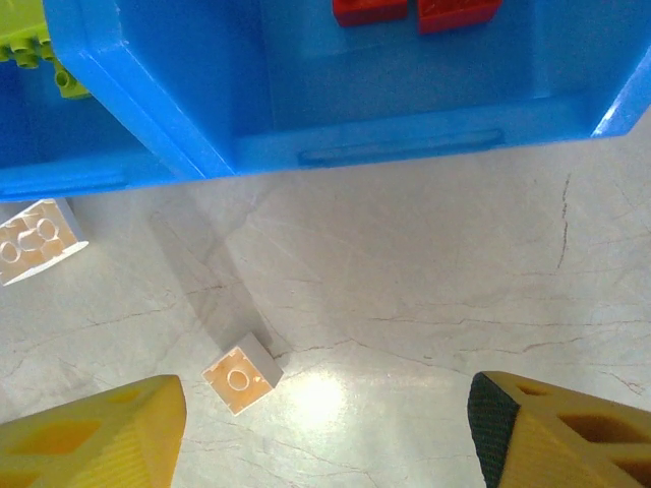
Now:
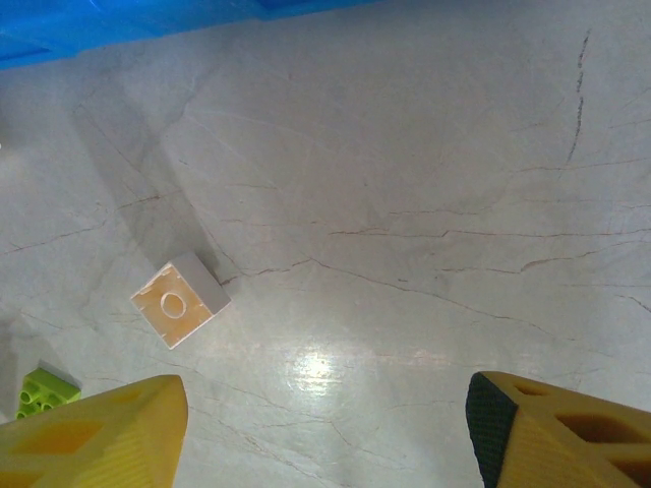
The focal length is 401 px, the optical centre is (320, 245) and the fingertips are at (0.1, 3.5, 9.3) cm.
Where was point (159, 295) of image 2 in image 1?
[226, 371]
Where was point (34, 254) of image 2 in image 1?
[108, 329]
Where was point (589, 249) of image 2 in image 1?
[577, 336]
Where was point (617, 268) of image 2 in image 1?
[600, 351]
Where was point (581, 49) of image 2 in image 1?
[564, 187]
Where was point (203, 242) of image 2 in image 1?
[259, 324]
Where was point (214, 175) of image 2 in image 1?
[270, 270]
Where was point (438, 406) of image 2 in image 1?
[458, 459]
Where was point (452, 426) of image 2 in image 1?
[469, 476]
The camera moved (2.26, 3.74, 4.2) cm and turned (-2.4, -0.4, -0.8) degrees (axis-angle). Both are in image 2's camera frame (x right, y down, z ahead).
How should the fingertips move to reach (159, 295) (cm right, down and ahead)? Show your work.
Match in image 1: (226, 371)
Lens distortion: small
Without the rotation = (226, 371) rotated by (2.4, 0.4, 0.8) degrees = (228, 351)
Shift in x = 228 − 159 = 69 px
Pixels from centre = 228 − 320 = -92 px
Depth = (focal length × move right − pixels from centre × move ahead) ÷ shift = (401 × 2.26 − (-92) × 4.2) ÷ 69 = (906.26 − (-386.4)) ÷ 69 = 1292.66 ÷ 69 = 18.7 cm
Right of the camera = (x − centre x) × depth ÷ focal length = (159 − 320) × 18.7 ÷ 401 = -7.5 cm
Down from the camera = (y − centre y) × depth ÷ focal length = (295 − 245) × 18.7 ÷ 401 = 2.3 cm
Offset = (right, down, depth) − fingertips = (-7.5, 2.3, 18.7) − (0.1, 3.5, 9.3) = (-7.6, -1.2, 9.4) cm
If I closed now, would that point be between the fingertips? no
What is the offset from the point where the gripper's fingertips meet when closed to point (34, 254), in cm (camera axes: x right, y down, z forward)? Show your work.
Match in image 1: (108, 329)
Lens distortion: small
Without the rotation = (108, 329) rotated by (2.4, 0.4, 0.8) degrees = (112, 308)
Shift in x = 112 − 34 = 78 px
Pixels from centre = 112 − 320 = -208 px
Depth = (focal length × move right − pixels from centre × move ahead) ÷ shift = (401 × 2.26 − (-208) × 4.2) ÷ 78 = (906.26 − (-873.6)) ÷ 78 = 1779.86 ÷ 78 = 22.8 cm
Right of the camera ≈ -16.5 cm
Down from the camera ≈ 0.5 cm
Offset = (right, down, depth) − fingertips = (-16.5, 0.5, 22.8) − (0.1, 3.5, 9.3) = (-16.6, -3.0, 13.5) cm
If I closed now, would that point be between the fingertips? no
